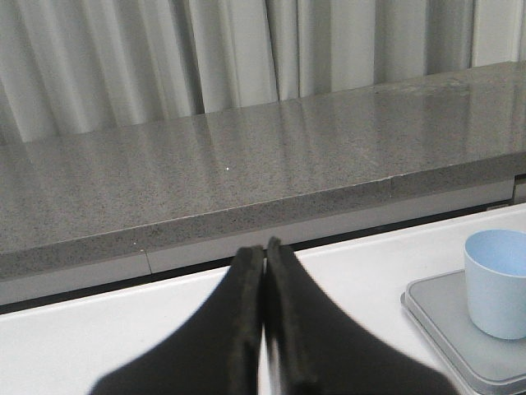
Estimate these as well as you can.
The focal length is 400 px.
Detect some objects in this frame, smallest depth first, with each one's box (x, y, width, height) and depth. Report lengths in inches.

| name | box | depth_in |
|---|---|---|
| gray tray | [402, 271, 124, 124] | 14.2 |
| light blue cup | [464, 230, 62, 110] | 16.1 |
| gray curtain | [0, 0, 526, 144] | 40.6 |

